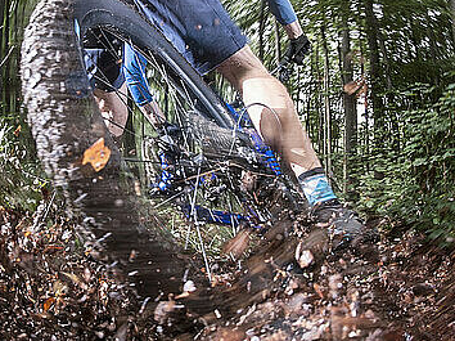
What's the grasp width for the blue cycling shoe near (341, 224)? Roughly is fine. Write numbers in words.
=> ten centimetres
